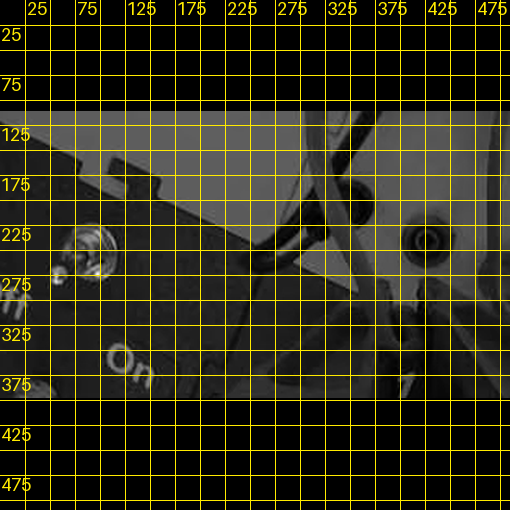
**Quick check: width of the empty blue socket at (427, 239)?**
1.4 centimeters

